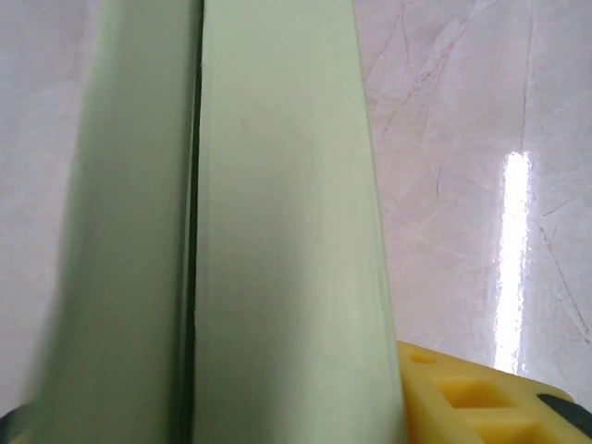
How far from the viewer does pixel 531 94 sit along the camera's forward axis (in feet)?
0.610

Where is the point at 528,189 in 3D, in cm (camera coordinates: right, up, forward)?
(11.6, 1.7, 17.5)

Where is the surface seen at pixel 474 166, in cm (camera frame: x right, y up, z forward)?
(9.2, 2.9, 18.2)

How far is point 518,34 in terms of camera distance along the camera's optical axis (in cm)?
19.4

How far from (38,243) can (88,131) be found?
72mm

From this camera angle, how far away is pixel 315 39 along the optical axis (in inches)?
3.38

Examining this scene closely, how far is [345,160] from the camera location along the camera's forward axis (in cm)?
7.7

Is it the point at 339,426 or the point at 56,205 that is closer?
the point at 339,426

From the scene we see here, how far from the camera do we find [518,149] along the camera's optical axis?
0.181m

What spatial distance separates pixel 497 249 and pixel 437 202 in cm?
3.5

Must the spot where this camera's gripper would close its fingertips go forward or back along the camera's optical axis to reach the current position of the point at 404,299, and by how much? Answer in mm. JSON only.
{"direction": "forward", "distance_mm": 79}

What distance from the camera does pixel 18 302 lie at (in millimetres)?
198

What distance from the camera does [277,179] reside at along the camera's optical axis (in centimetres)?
7.4

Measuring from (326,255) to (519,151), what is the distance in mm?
159

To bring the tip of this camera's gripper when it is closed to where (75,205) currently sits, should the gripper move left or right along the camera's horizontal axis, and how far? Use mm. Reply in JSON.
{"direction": "left", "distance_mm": 125}

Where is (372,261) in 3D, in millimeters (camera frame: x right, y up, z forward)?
(16, -8, 73)

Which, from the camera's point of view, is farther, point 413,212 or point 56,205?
point 56,205

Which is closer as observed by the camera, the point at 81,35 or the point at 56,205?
the point at 56,205

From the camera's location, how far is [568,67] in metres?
0.186

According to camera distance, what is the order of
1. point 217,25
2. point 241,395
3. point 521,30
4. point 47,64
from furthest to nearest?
point 47,64
point 521,30
point 217,25
point 241,395

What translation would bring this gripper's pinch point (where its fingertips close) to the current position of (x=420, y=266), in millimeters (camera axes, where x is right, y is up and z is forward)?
(61, 14, 81)

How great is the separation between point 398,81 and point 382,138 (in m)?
0.035

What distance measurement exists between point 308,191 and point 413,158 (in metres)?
0.130

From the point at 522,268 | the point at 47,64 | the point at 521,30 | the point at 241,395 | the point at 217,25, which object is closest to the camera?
the point at 241,395

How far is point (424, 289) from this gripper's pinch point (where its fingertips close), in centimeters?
10.1

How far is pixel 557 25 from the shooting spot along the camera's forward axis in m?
0.192

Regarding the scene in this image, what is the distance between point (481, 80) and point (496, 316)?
12.2cm
